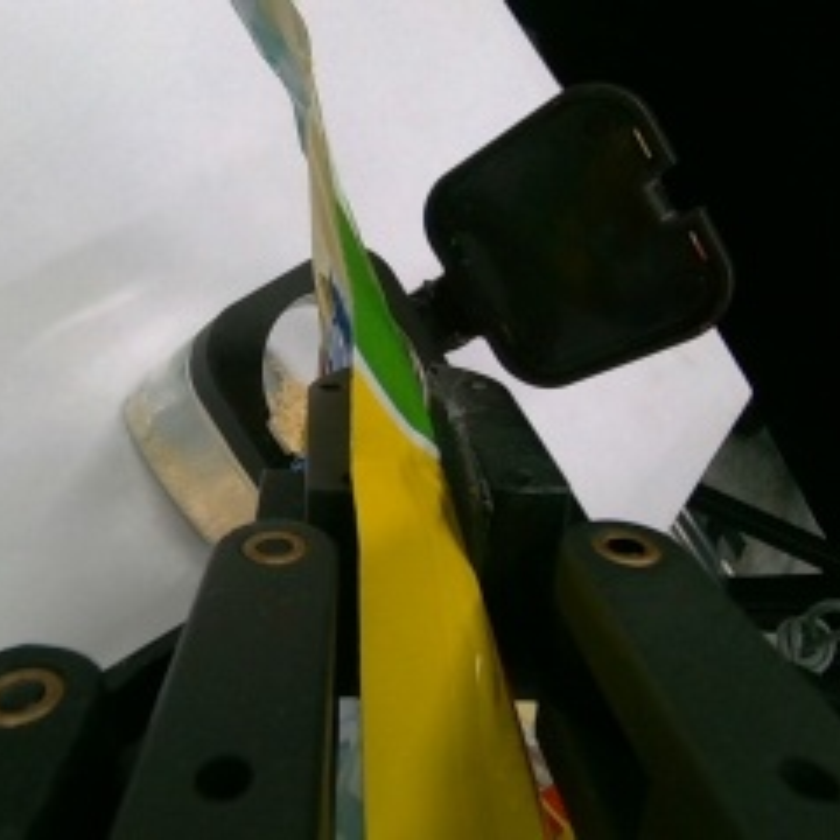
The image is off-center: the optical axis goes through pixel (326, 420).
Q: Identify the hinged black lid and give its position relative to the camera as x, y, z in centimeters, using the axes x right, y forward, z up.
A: 6.9, 20.8, 5.0
